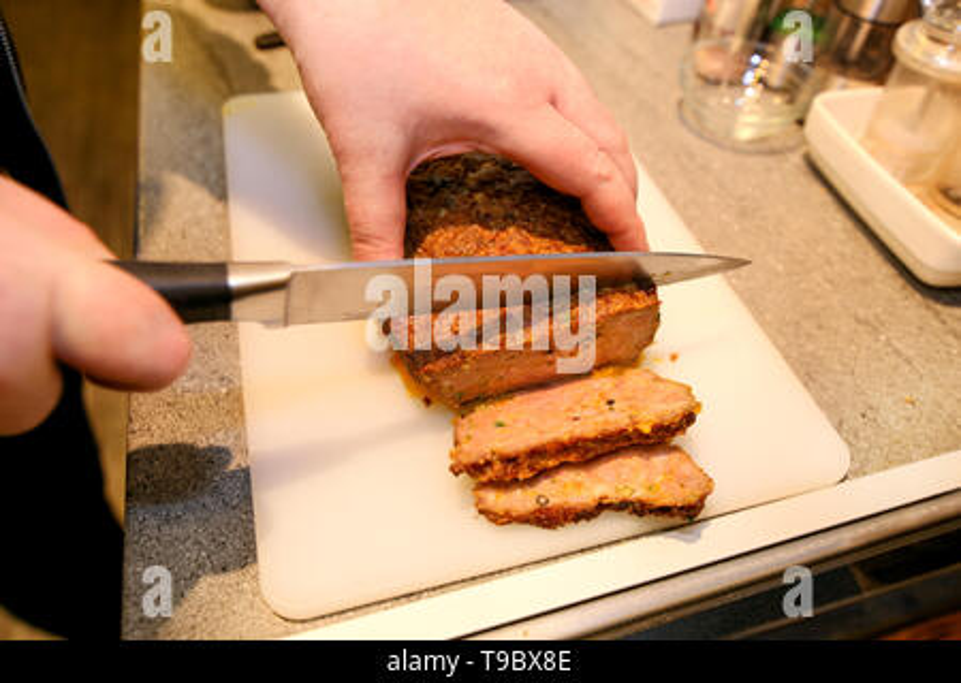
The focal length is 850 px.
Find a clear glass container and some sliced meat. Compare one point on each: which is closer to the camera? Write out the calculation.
Clear glass container: pixel (744, 94), depth ≈ 56.4 cm
Sliced meat: pixel (530, 363), depth ≈ 38.3 cm
Compare the depths: 38.3 < 56.4
Closer: sliced meat
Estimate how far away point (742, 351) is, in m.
0.427
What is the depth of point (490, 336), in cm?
37.3
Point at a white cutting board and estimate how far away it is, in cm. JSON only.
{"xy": [396, 447], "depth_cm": 38.7}
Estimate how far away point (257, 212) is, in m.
0.464
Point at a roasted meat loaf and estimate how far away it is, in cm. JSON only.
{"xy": [502, 231], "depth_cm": 39.4}
